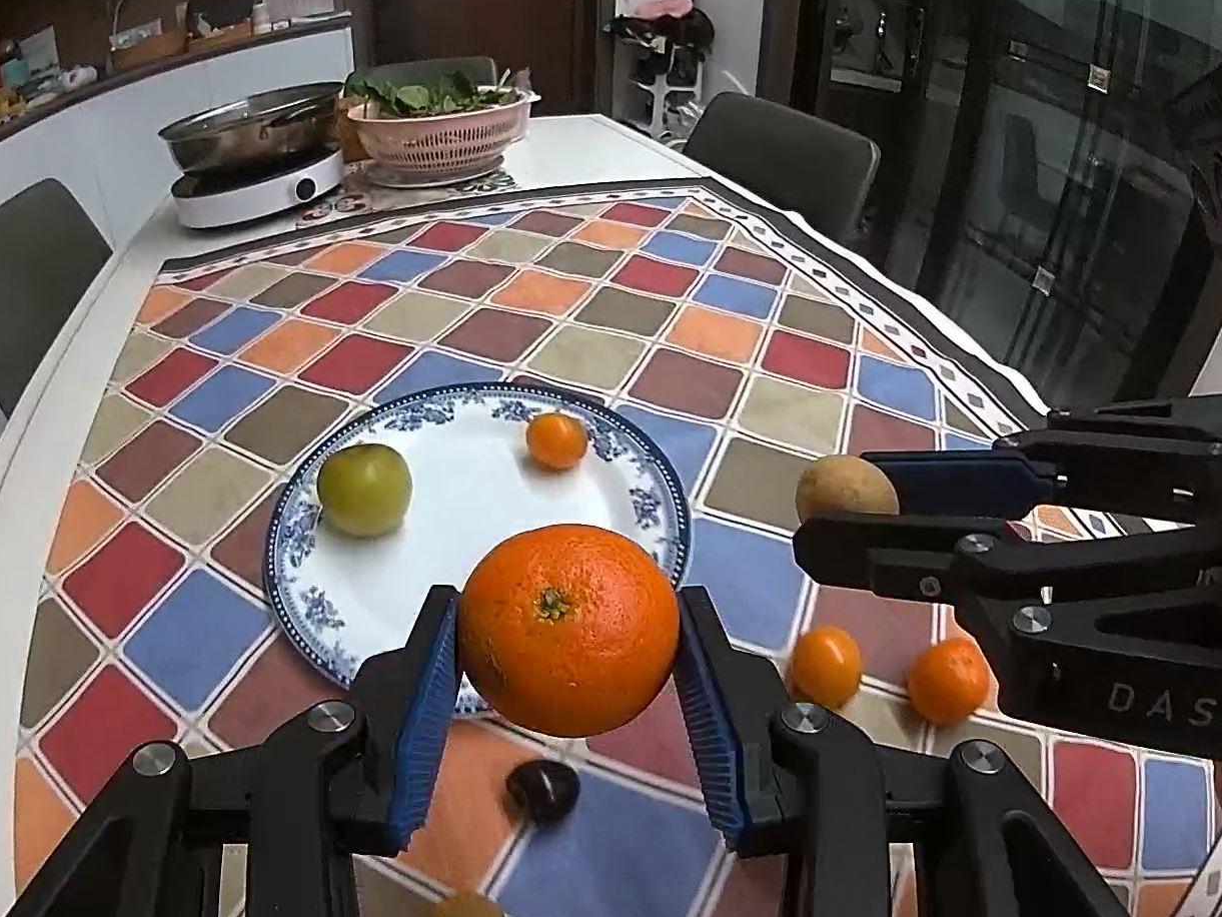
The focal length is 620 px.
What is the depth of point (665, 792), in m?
0.214
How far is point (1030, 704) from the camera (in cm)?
6.8
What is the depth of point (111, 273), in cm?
60.9
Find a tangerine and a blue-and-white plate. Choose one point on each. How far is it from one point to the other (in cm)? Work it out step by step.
Tangerine: at (564, 613), depth ≈ 9.8 cm
Blue-and-white plate: at (348, 599), depth ≈ 27.4 cm
Gap in the image plane ≈ 11.3 cm
Depth gap = 27.4 - 9.8 = 17.6 cm
Total distance = √(gap in the image plane² + depth gap²) = √(11.3² + 17.6²) = 20.9 cm
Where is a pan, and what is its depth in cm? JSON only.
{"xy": [275, 124], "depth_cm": 59.6}
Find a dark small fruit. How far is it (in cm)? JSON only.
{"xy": [542, 784], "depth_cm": 19.9}
